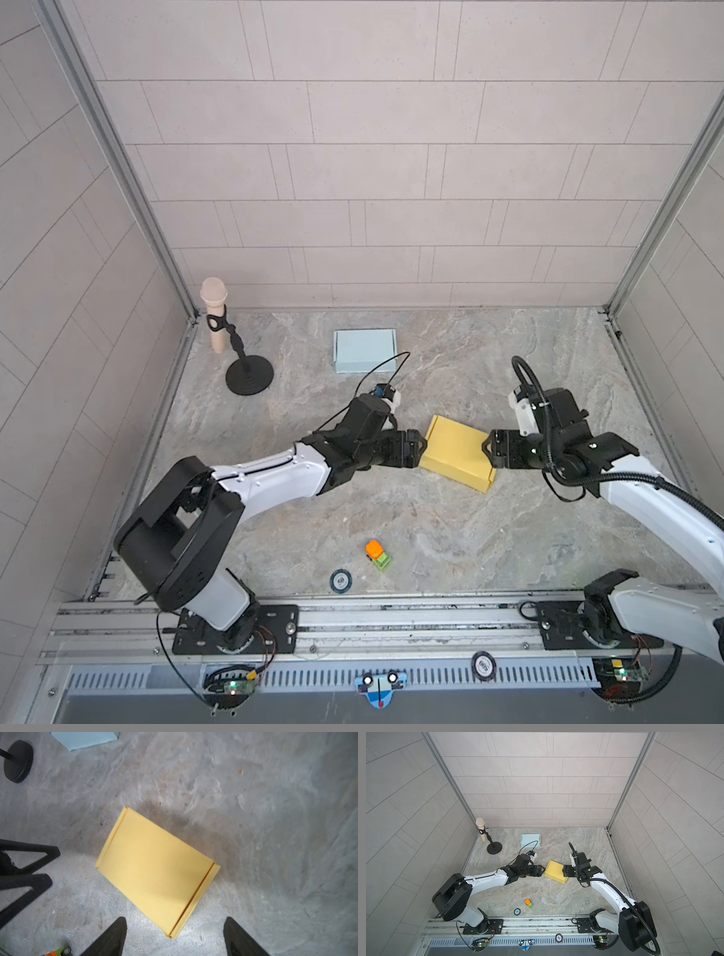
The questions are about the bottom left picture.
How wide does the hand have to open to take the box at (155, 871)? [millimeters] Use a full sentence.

The box at (155, 871) is approximately 102 millimeters in width.

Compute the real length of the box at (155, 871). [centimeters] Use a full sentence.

Along its longest axis, the box at (155, 871) measures 15.9 centimeters.

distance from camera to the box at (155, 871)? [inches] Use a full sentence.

From the viewpoint of this photo, the box at (155, 871) is 6.5 inches away.

